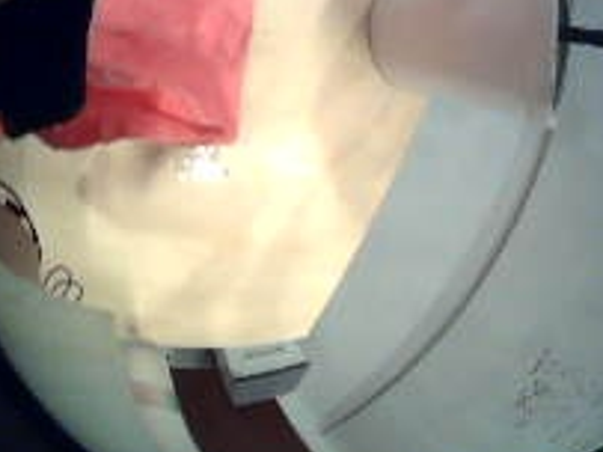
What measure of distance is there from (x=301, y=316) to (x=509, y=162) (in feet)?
2.25

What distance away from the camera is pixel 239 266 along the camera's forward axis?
32.3 centimetres

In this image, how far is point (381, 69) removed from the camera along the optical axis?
216 millimetres

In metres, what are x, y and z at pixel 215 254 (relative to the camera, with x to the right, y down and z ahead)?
(-0.110, 0.040, 0.296)

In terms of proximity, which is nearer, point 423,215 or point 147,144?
point 147,144

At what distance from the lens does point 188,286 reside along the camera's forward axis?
1.023ft

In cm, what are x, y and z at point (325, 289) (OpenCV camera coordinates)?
(4.2, 12.4, 44.7)

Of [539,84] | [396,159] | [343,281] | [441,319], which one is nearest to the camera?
[539,84]

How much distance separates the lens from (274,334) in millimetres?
470

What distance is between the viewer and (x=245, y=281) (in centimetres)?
34.4

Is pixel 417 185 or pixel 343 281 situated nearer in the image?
pixel 417 185

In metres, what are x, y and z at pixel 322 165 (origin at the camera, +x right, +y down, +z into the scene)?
(0.026, -0.076, 0.279)

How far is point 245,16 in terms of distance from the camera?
113 mm

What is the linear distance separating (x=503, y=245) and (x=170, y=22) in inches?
31.37

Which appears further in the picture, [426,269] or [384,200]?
[384,200]

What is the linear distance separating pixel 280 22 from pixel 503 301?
0.83m

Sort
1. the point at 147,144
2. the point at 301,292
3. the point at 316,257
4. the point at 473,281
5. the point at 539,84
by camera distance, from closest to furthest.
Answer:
1. the point at 539,84
2. the point at 147,144
3. the point at 316,257
4. the point at 301,292
5. the point at 473,281

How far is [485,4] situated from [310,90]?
0.634 feet

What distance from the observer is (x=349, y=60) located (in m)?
0.21

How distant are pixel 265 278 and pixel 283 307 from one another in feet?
0.32

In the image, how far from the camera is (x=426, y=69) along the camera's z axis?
15.7 centimetres

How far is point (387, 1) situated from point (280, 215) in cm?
29.5

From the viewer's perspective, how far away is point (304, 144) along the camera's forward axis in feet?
0.83
